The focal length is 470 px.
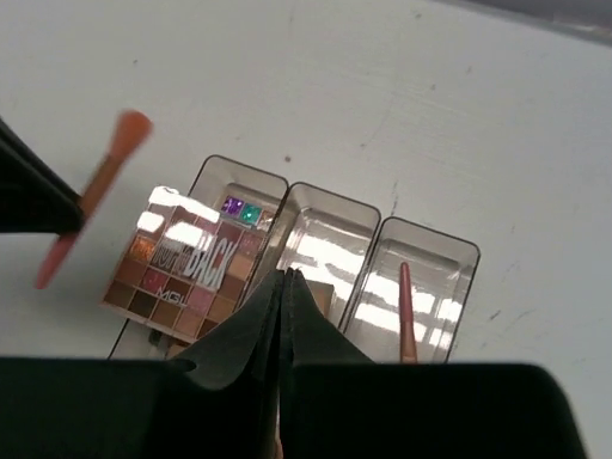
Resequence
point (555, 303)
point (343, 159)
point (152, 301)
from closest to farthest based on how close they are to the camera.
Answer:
1. point (152, 301)
2. point (555, 303)
3. point (343, 159)

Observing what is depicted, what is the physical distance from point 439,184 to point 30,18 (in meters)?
0.501

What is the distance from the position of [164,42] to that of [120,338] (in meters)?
0.317

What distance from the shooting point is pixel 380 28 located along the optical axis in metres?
0.486

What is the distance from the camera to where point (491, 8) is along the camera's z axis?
482mm

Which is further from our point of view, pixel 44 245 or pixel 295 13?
pixel 295 13

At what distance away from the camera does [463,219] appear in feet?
1.389

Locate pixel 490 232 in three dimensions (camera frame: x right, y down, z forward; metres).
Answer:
(0.165, 0.003, 0.417)

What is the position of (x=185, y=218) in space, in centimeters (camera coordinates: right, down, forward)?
(-9.8, -0.9, 38.1)

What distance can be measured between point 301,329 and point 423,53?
0.443 m

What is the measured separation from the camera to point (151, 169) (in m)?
0.469

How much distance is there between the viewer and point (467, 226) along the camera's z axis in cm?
42.1

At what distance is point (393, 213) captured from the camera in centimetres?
43.1

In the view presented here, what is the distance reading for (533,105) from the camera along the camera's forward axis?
446mm

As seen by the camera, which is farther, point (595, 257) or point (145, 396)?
point (595, 257)

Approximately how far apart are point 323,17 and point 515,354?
1.251 feet

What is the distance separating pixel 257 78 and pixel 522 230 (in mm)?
298

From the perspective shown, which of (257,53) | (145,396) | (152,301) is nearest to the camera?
(145,396)

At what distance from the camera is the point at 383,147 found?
0.450 m

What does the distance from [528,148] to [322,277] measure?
0.227m

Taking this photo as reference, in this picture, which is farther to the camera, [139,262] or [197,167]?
[197,167]

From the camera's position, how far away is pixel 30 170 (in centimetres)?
24.3

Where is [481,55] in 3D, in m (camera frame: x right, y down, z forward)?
(0.175, -0.174, 0.465)
